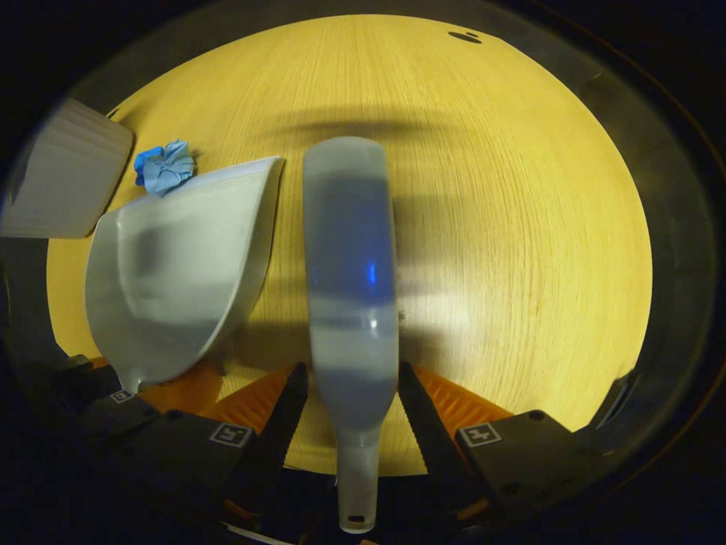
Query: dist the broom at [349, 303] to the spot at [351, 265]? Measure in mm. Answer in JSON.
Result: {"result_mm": 19}
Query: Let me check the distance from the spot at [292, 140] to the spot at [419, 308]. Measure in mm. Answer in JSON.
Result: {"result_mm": 152}
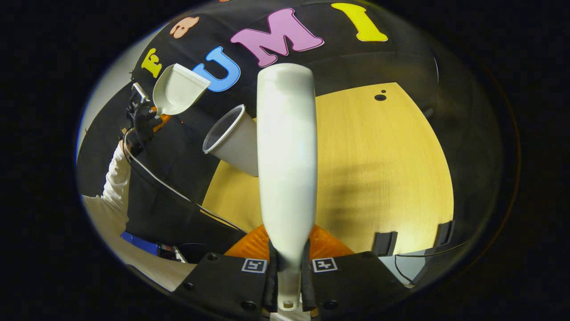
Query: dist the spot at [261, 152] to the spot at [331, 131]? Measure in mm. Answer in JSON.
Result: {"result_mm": 503}
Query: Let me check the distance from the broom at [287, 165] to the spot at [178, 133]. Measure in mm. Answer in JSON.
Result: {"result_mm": 990}
